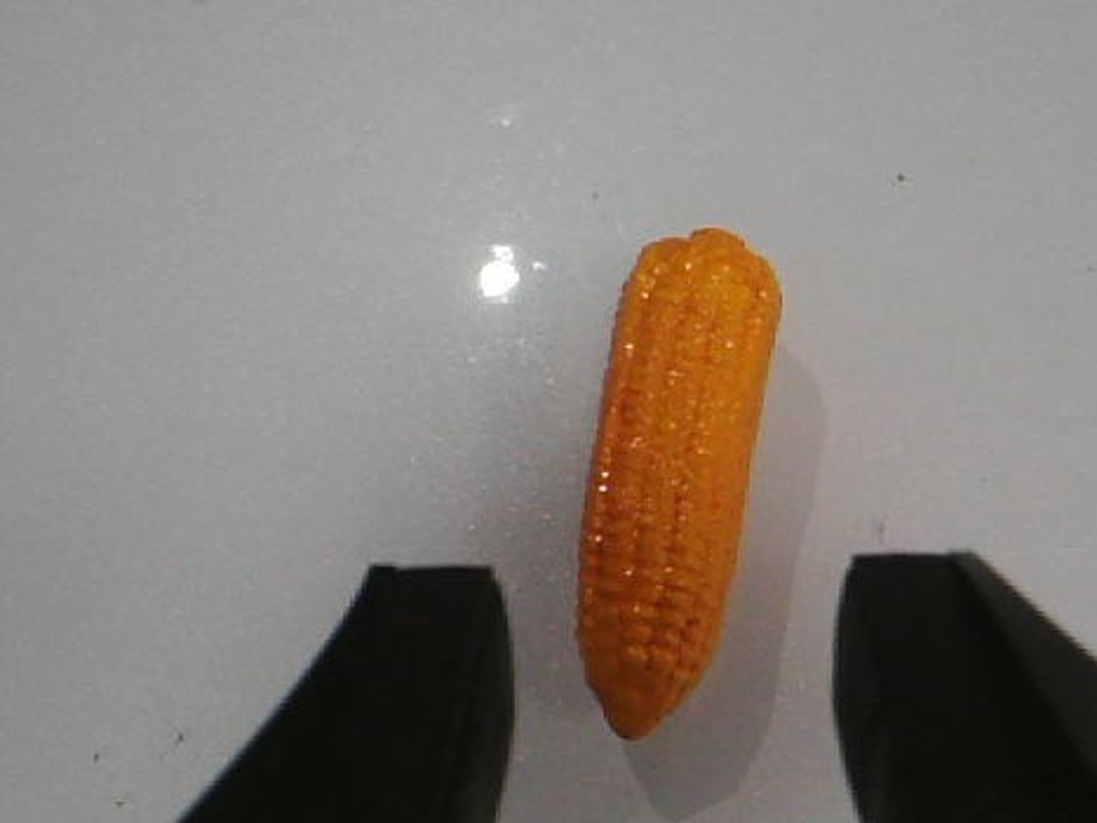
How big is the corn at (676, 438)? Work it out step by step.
Physical size ≈ 13.7 cm
Edges: (625, 737), (712, 229)
Apparent size = √((712 - 625)² + (737 - 229)²) = 515 px
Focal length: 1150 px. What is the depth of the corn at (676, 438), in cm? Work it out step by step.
Distance = focal length × physical size / apparent size = 1150 × 13.7 / 515 = 30.6 cm
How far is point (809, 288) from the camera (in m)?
0.36
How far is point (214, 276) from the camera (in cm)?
38.4
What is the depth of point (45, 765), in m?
0.32
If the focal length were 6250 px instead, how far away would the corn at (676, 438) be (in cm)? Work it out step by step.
Distance = focal length × physical size / apparent size = 6250 × 13.7 / 515 = 166.3 cm
